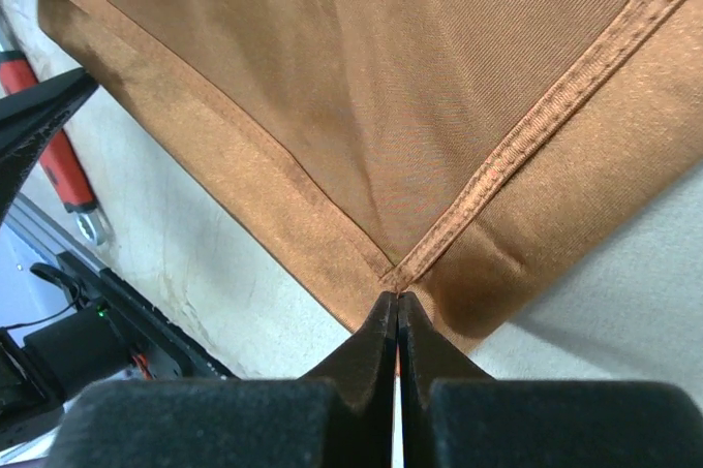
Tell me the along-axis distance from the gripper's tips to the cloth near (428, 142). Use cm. 2.5cm from the fingertips.
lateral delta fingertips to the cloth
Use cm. Estimate: 0.9cm right.
